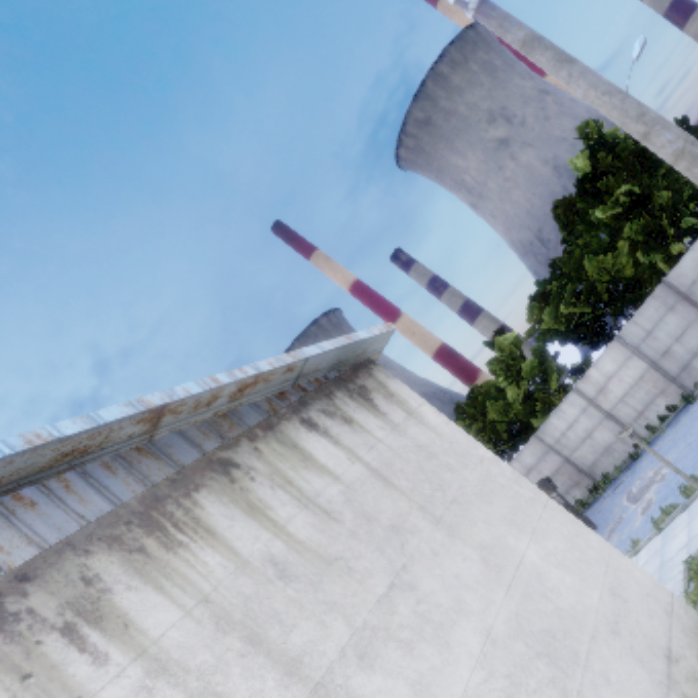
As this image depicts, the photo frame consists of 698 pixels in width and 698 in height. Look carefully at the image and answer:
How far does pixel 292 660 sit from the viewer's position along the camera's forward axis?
6.18m

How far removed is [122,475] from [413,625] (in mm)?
3637

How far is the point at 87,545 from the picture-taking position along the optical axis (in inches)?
248

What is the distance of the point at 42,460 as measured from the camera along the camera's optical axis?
645 centimetres

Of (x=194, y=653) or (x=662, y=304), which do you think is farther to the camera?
(x=662, y=304)

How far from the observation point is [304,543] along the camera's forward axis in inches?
297

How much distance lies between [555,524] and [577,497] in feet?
63.3

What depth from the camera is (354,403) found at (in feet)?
34.3

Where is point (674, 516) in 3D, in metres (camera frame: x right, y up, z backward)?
(8.85, -4.58, -16.61)

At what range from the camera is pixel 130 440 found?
24.4ft

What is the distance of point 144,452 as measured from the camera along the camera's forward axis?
760 cm

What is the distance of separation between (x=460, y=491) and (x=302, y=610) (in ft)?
12.7

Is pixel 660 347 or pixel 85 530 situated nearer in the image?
pixel 85 530

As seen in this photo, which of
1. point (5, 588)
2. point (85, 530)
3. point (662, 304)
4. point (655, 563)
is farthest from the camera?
point (662, 304)

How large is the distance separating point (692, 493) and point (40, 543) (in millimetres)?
15974

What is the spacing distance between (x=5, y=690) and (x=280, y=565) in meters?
2.84

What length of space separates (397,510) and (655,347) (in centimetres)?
2022

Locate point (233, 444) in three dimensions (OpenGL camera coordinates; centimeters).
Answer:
(-143, -126, -838)

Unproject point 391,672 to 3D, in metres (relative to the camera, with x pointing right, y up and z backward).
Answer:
(0.44, -3.44, -6.54)

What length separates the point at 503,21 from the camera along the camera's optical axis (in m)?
7.85

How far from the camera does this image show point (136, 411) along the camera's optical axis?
23.6 ft

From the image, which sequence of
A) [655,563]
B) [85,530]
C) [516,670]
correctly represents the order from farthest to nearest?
[655,563] → [516,670] → [85,530]

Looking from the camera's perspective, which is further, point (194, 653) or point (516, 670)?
point (516, 670)
